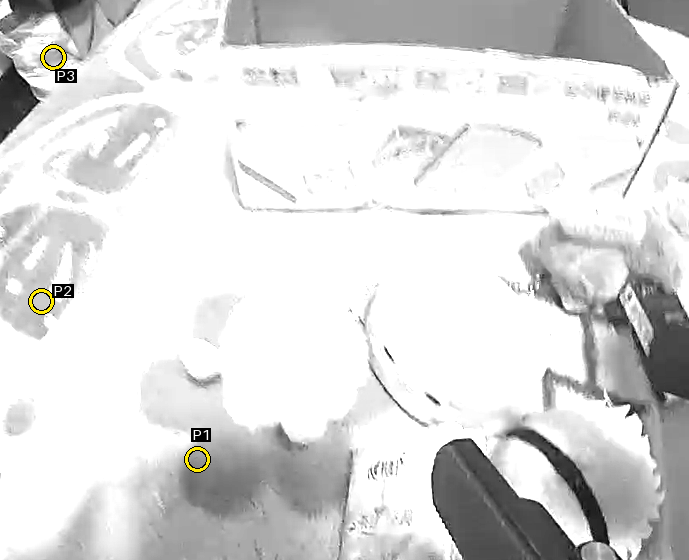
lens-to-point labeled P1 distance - 21 cm
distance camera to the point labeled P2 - 27 cm
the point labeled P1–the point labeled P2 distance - 14 cm
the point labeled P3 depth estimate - 101 cm
